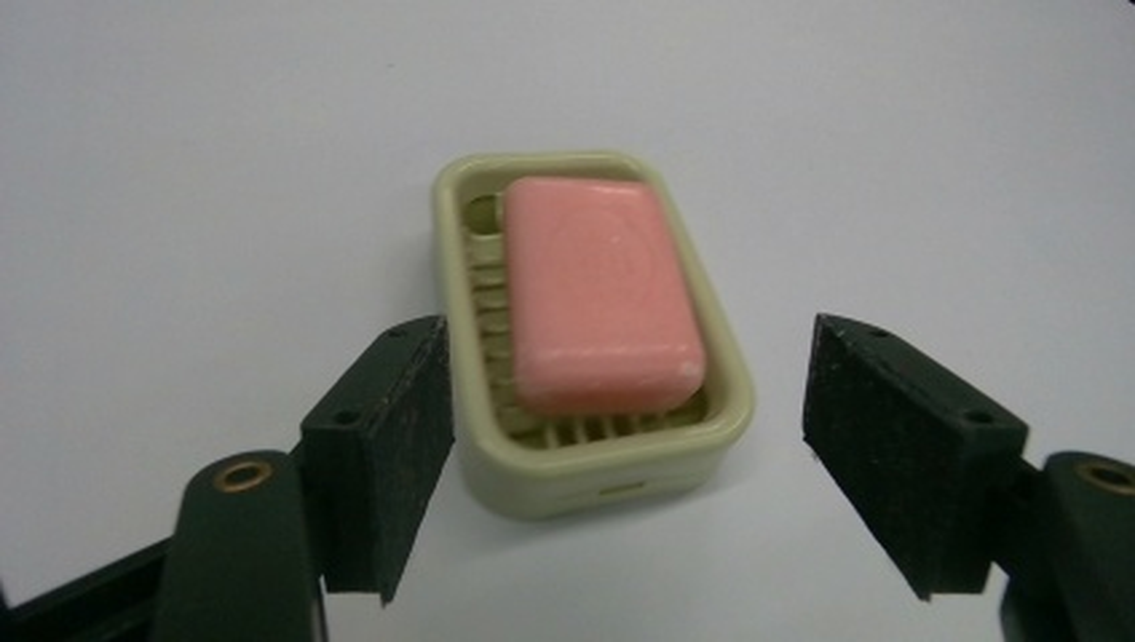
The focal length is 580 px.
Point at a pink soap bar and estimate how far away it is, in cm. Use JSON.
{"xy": [608, 354], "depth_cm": 16.0}
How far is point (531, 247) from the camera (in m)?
0.177
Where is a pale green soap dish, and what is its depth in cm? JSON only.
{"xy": [544, 464], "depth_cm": 15.0}
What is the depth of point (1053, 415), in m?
0.221
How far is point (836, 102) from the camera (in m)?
0.323
